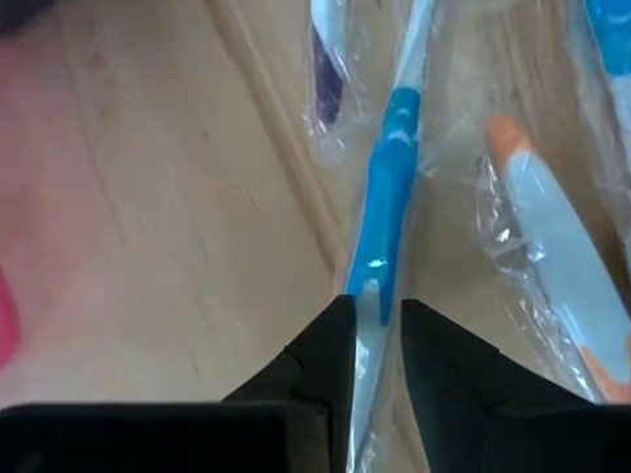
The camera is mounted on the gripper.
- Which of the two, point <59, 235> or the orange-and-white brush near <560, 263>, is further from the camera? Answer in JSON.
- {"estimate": "point <59, 235>"}
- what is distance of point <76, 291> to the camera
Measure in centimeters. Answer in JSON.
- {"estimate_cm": 14.1}
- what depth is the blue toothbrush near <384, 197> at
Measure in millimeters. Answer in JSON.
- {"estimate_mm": 105}
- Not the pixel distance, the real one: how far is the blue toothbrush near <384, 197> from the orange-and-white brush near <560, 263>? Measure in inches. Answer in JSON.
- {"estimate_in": 1.7}
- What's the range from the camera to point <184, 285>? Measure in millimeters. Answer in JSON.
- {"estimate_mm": 131}
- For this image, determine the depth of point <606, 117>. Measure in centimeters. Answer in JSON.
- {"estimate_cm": 9.4}
